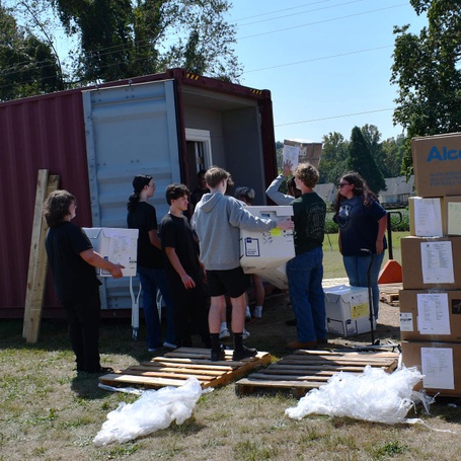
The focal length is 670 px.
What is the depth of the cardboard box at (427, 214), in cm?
484.8
